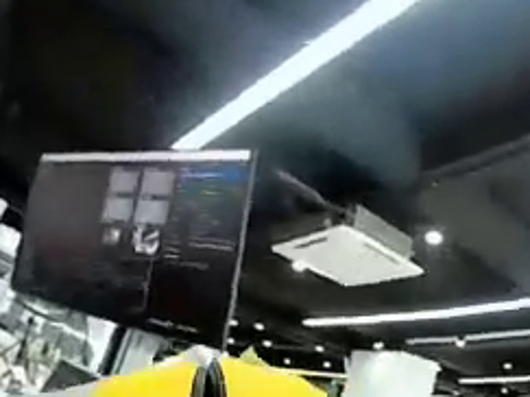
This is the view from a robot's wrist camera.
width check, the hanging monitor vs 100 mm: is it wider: Yes.
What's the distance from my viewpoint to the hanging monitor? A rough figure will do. 882 mm.
